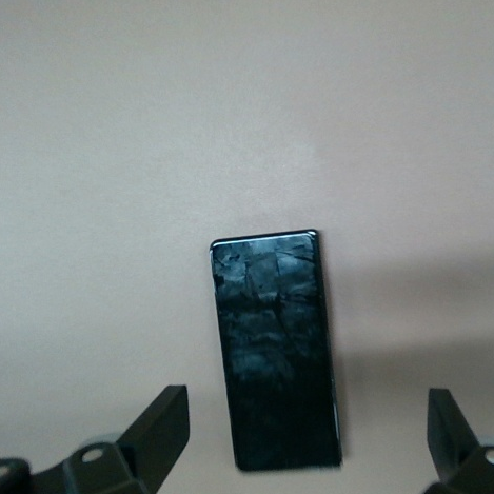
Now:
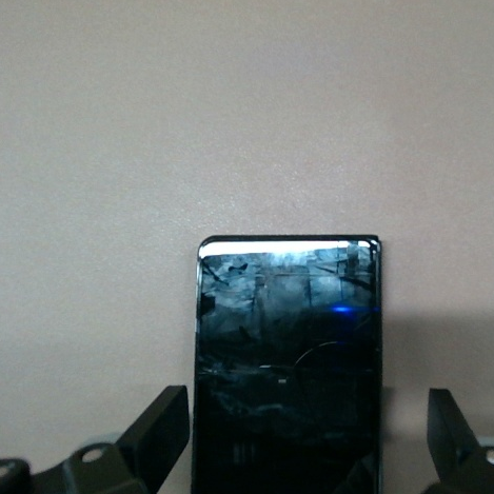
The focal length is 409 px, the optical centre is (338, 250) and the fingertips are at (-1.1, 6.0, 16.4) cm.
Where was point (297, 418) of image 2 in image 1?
[279, 339]
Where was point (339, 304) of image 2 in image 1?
[296, 273]
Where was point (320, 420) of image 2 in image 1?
[293, 339]
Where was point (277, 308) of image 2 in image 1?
[260, 278]
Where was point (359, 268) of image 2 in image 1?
[305, 250]
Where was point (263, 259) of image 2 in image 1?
[248, 250]
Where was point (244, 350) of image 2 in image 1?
[245, 304]
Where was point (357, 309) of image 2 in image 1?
[307, 274]
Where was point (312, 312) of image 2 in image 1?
[280, 279]
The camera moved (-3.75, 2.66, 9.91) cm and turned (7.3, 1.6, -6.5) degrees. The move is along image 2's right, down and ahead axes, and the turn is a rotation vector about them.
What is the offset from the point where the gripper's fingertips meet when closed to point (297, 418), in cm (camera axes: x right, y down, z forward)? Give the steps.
Same point in image 1: (279, 339)
Lens distortion: small
With the camera's turn undone = (279, 339) rotated by (-7.3, -1.6, 6.5) degrees = (252, 388)
Parallax in x = 252 - 297 = -45 px
Pixels from centre = 252 - 338 = -86 px
Depth = (focal length × move right - pixels from centre × move ahead) / parallax = (409 × (-3.75) - (-86) × 9.91) / (-45) = (-1533.75 - (-852.26)) / (-45) = -681.49 / (-45) = 15.1 cm
Right of the camera = (x - centre x) × depth / focal length = (297 - 338) × 15.1 / 409 = -1.5 cm
Down from the camera = (y - centre y) × depth / focal length = (418 - 250) × 15.1 / 409 = 6.2 cm
From the fingertips = (right, down, depth) - fingertips = (-1.5, 6.2, 15.1) - (-1.1, 6.0, 16.4) = (-0.4, 0.2, -1.3) cm
Would the fingertips close on that exact spot? yes
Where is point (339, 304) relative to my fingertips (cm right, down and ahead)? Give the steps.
Same point in image 1: (296, 273)
Lens distortion: small
With the camera's turn undone = (296, 273) rotated by (-7.3, -1.6, 6.5) degrees = (278, 320)
Parallax in x = 278 - 339 = -61 px
Pixels from centre = 278 - 338 = -60 px
Depth = (focal length × move right - pixels from centre × move ahead) / parallax = (409 × (-3.75) - (-60) × 9.91) / (-61) = (-1533.75 - (-594.6)) / (-61) = -939.15 / (-61) = 15.4 cm
Right of the camera = (x - centre x) × depth / focal length = (339 - 338) × 15.4 / 409 = 0.0 cm
Down from the camera = (y - centre y) × depth / focal length = (304 - 250) × 15.4 / 409 = 2.0 cm
From the fingertips = (right, down, depth) - fingertips = (0.0, 2.0, 15.4) - (-1.1, 6.0, 16.4) = (1.1, -4.0, -1.0) cm
Would the fingertips close on that exact spot? no
